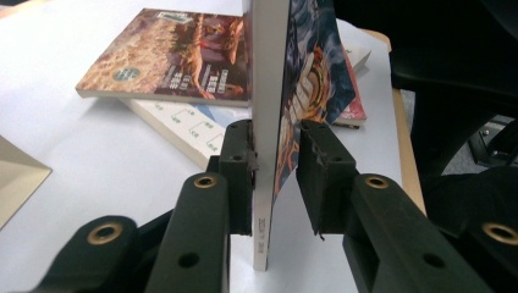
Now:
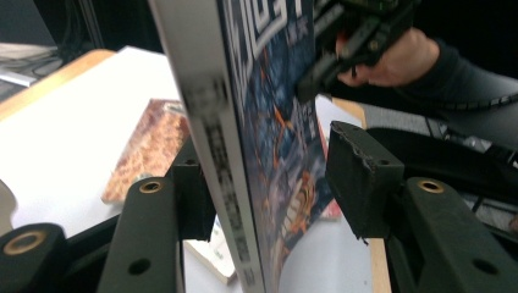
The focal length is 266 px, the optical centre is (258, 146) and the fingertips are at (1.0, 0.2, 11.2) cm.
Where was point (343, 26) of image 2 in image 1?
out of view
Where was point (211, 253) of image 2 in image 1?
[187, 134]
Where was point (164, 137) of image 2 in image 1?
[155, 38]
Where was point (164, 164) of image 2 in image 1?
[153, 61]
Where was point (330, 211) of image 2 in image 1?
[352, 113]
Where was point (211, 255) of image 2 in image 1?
[187, 136]
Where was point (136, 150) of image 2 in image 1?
[121, 48]
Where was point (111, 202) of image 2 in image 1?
[87, 92]
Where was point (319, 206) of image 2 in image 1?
[337, 104]
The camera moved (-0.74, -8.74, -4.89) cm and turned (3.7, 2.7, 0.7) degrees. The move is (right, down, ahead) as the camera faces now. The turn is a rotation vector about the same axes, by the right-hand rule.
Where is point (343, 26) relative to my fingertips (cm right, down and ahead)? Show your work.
Match in image 1: out of view, so can't triangulate
Estimated depth ≈ 24.6 cm
Right of the camera ≈ 8.0 cm
Down from the camera ≈ -11.2 cm
Offset = (right, down, depth) - fingertips = (8.0, -11.2, 24.6) - (1.0, 0.2, 11.2) = (7.0, -11.4, 13.4) cm
Between the fingers? no
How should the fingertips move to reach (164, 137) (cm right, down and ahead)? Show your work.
Match in image 1: (155, 38)
Lens distortion: small
With the camera's turn undone = (155, 38) rotated by (-3.7, -2.7, -0.7) degrees = (142, 57)
Shift in y = 57 - 137 = -80 px
Pixels from centre = 57 - 146 = -89 px
Depth = (focal length · move down - pixels from centre · move ahead) / shift = (266 · (-8.74) - (-89) · (-4.89)) / (-80) = (-2324.84 - 435.21) / (-80) = -2760.05 / (-80) = 34.5 cm
Right of the camera = (x - centre x) · depth / focal length = (164 - 258) · 34.5 / 266 = -12.2 cm
Down from the camera = (y - centre y) · depth / focal length = (137 - 146) · 34.5 / 266 = -1.2 cm
Offset = (right, down, depth) - fingertips = (-12.2, -1.2, 34.5) - (1.0, 0.2, 11.2) = (-13.2, -1.4, 23.3) cm
Between the fingers? no
